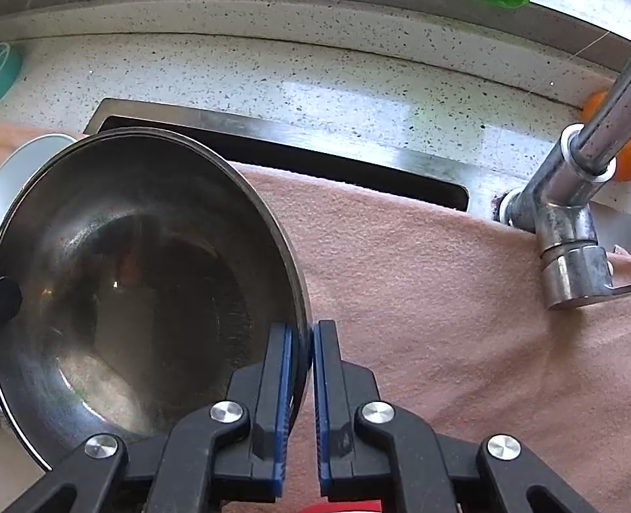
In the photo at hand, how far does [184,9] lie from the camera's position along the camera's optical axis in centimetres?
33.1

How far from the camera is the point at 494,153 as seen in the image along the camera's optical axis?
0.949 ft

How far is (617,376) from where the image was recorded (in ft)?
0.633

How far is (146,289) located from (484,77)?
31.3 centimetres

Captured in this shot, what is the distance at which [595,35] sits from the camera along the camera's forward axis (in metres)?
0.225

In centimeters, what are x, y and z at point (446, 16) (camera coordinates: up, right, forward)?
(19.1, 10.8, 27.3)

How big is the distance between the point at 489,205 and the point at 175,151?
22.3cm

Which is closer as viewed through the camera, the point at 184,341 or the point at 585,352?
the point at 184,341

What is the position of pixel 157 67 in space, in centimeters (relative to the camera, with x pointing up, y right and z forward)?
(19.0, -16.1, 35.7)

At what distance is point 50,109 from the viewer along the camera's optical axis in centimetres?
36.3

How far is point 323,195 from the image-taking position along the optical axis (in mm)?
252

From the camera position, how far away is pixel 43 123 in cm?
35.8

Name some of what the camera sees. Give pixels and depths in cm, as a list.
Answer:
- chrome tap (621, 135): 13.9 cm

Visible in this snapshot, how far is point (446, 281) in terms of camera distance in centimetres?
22.9

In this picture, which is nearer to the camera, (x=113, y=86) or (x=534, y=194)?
(x=534, y=194)

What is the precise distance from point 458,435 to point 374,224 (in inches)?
5.29

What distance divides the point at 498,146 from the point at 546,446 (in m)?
0.222

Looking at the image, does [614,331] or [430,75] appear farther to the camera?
[430,75]
